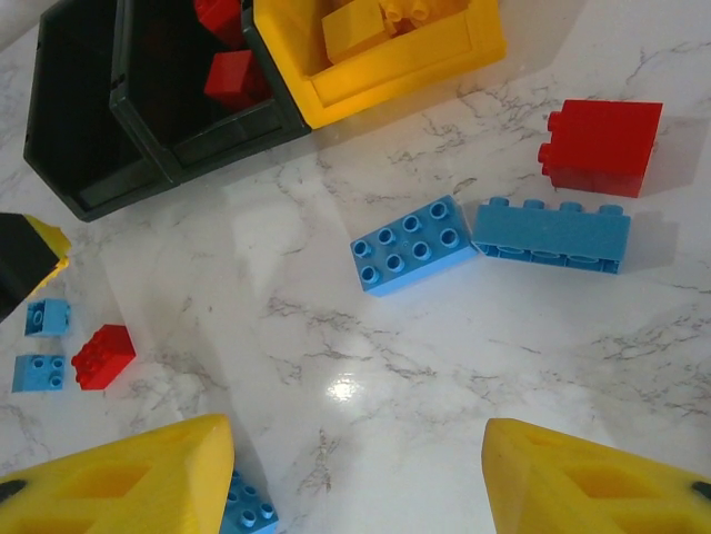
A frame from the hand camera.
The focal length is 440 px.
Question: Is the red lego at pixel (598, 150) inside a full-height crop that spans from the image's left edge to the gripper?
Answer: no

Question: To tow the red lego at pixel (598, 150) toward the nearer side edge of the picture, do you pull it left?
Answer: no

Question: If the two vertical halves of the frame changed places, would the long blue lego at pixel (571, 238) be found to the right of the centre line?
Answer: no

